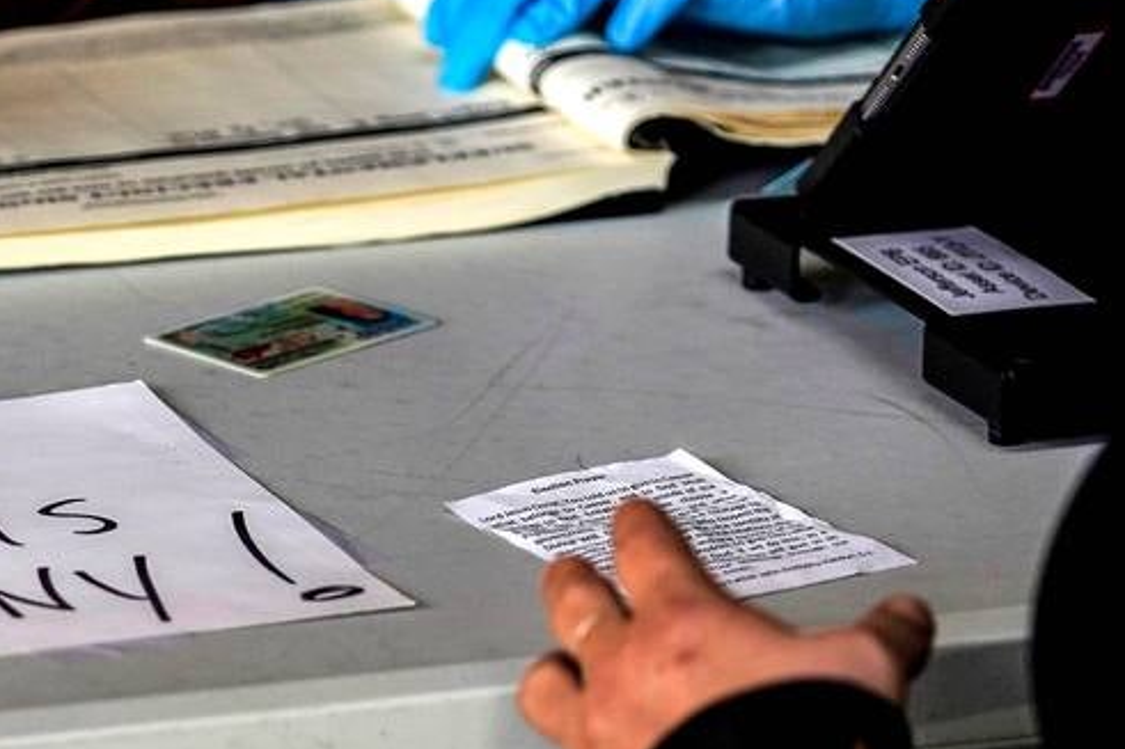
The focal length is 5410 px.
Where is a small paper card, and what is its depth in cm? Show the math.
Pixel: (695, 509)
Endpoints: (450, 502), (908, 560)
Size in pixels = √((908 - 450)² + (560 - 502)²) = 462 px
Real size ≈ 11.7 cm
Depth = focal length × real size / size in pixels = 5410 × 11.7 / 462 = 137.0 cm
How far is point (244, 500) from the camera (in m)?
1.374
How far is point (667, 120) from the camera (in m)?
1.652
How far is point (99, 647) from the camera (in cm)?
127.9
